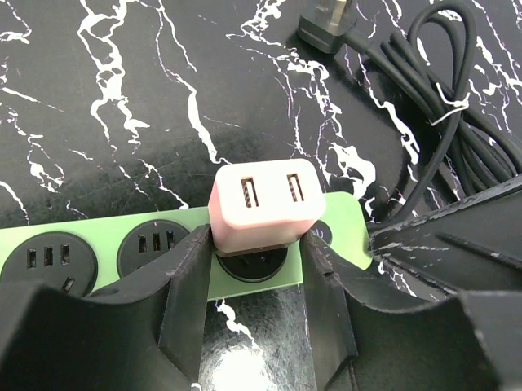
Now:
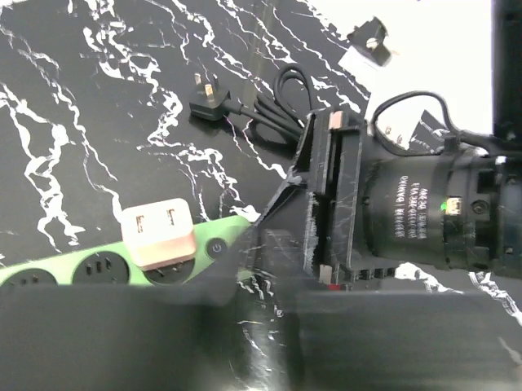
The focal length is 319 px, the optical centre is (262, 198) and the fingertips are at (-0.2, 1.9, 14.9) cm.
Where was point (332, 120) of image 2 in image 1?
out of view
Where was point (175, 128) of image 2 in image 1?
[276, 21]
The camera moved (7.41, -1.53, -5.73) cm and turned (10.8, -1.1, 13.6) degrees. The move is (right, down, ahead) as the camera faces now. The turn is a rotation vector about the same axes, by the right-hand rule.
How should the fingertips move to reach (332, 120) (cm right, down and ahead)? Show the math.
Same point in image 1: out of view, so can't triangulate
Depth ≈ 16.4 cm
Right of the camera = (x − centre x) × depth ÷ focal length = (332 − 262) × 16.4 ÷ 319 = 3.6 cm
Down from the camera = (y − centre y) × depth ÷ focal length = (120 − 198) × 16.4 ÷ 319 = -4.0 cm
From the fingertips = (right, down, depth) − fingertips = (3.6, -4.0, 16.4) − (-0.2, 1.9, 14.9) = (3.8, -5.9, 1.5) cm
Would the fingertips close on that exact spot? no
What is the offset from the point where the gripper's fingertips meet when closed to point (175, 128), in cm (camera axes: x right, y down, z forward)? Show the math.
Same point in image 1: (276, 21)
Lens distortion: small
Corrected for the turn = (276, 21) rotated by (-10.8, 1.1, -13.6) degrees = (249, 93)
Disparity in x = 249 − 175 = 74 px
Pixels from centre = 249 − 262 = -13 px
Depth = (focal length × move right − pixels from centre × move ahead) ÷ disparity = (319 × 7.41 − (-13) × (-5.73)) ÷ 74 = (2363.79 − 74.49) ÷ 74 = 2289.3 ÷ 74 = 30.9 cm
Right of the camera = (x − centre x) × depth ÷ focal length = (175 − 262) × 30.9 ÷ 319 = -8.4 cm
Down from the camera = (y − centre y) × depth ÷ focal length = (128 − 198) × 30.9 ÷ 319 = -6.8 cm
From the fingertips = (right, down, depth) − fingertips = (-8.4, -6.8, 30.9) − (-0.2, 1.9, 14.9) = (-8.2, -8.7, 16.0) cm
Would the fingertips close on that exact spot? no
